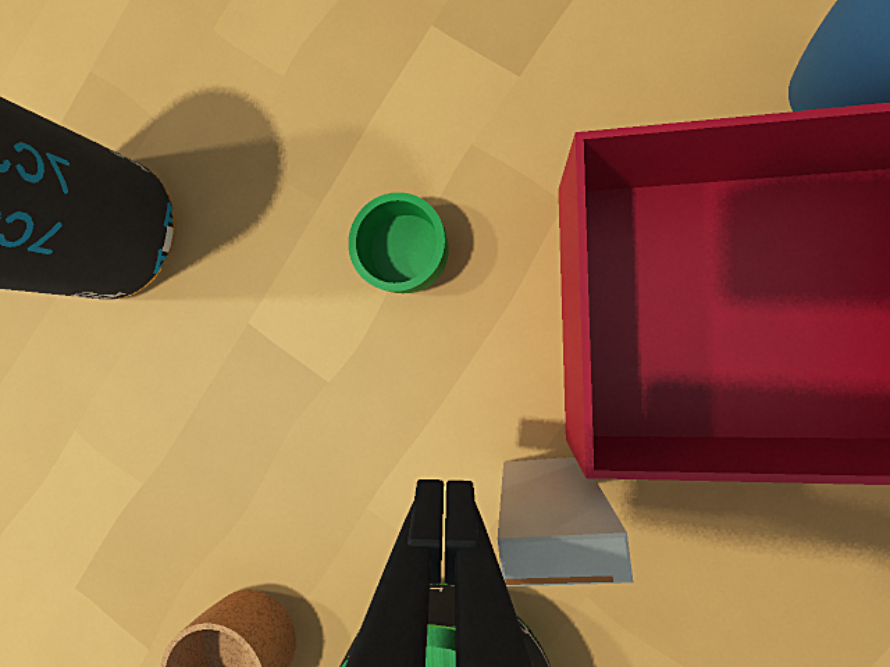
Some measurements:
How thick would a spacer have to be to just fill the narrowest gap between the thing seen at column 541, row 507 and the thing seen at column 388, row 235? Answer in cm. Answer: 7.7 centimetres.
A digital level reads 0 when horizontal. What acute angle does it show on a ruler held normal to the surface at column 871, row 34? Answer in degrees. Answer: 3°.
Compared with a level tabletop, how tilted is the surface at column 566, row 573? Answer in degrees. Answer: 0°.
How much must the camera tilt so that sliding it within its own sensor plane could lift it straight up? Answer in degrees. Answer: 81°.
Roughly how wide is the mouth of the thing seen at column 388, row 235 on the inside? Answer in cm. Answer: 3.2 centimetres.
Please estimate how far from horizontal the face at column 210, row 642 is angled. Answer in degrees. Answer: 2°.
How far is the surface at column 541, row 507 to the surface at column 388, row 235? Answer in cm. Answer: 12.0 centimetres.
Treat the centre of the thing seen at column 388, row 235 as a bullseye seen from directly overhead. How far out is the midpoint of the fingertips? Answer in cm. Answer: 8.6 centimetres.
